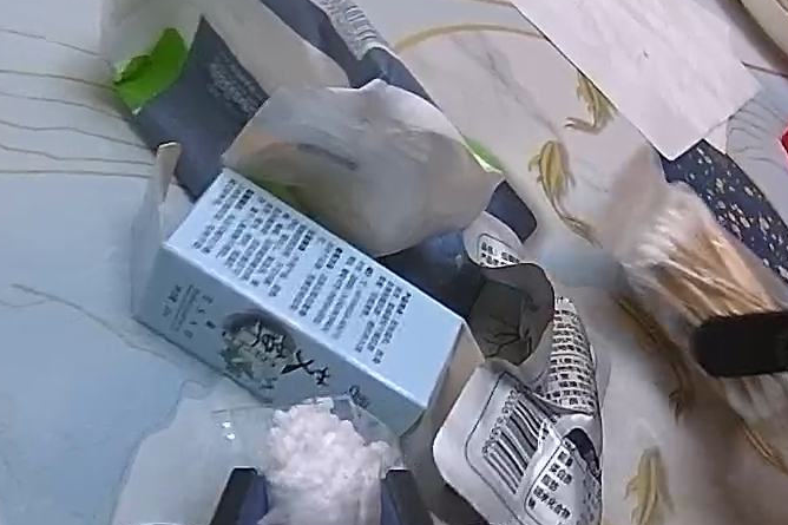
the tissue box located at column 247, row 284-the white paper sheet located at column 634, row 34 closer to camera: The tissue box.
breadth of the tissue box located at column 247, row 284: 4 cm.
object length the tissue box located at column 247, row 284: 7 cm.
